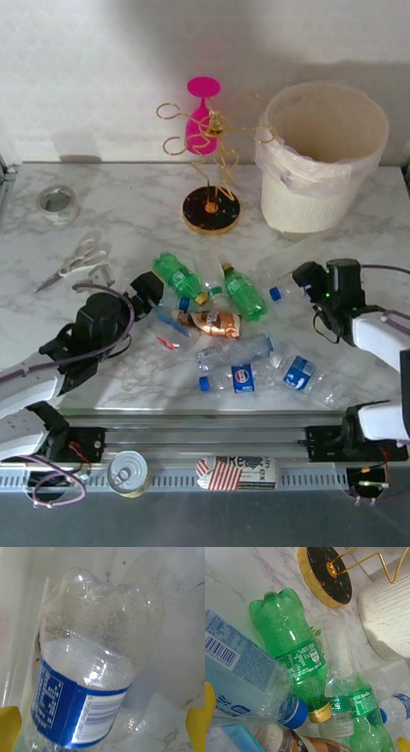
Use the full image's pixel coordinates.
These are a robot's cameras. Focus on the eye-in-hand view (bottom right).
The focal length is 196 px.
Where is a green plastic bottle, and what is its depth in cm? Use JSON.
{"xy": [289, 639], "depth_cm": 20.9}
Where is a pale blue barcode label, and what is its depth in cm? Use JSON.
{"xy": [217, 659], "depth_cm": 13.9}
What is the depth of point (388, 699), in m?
0.376
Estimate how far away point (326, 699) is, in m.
0.236
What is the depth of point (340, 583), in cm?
41.4
